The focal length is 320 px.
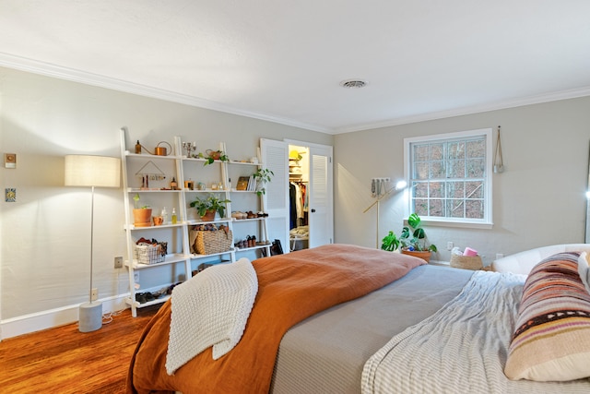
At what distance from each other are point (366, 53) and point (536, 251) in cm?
234

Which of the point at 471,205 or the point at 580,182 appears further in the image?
the point at 471,205

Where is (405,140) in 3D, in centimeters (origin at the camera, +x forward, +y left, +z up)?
(498, -171, 87)

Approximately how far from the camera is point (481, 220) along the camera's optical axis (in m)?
4.38

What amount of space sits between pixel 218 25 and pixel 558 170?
13.3ft

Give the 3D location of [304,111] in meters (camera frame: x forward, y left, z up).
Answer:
(4.54, -0.14, 1.21)

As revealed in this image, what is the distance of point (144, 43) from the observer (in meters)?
2.50

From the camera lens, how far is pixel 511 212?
4121mm

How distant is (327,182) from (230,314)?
14.7 ft

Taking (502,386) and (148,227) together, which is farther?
(148,227)

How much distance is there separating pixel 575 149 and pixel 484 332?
360 centimetres

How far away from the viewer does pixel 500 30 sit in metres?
2.31

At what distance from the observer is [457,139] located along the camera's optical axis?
4574mm

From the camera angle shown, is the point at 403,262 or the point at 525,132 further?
the point at 525,132

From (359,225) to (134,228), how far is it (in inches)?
141

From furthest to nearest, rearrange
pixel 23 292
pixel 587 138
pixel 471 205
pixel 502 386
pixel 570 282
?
pixel 471 205
pixel 587 138
pixel 23 292
pixel 570 282
pixel 502 386

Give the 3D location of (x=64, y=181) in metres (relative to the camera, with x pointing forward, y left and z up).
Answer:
(3.03, 2.17, 0.15)

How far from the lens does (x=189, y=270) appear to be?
3693mm

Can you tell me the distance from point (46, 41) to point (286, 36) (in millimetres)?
1845

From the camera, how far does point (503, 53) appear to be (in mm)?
2676

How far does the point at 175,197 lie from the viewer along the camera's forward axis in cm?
382

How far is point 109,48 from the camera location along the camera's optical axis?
258 centimetres

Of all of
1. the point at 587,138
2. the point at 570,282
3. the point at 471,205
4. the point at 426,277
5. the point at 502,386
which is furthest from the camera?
the point at 471,205
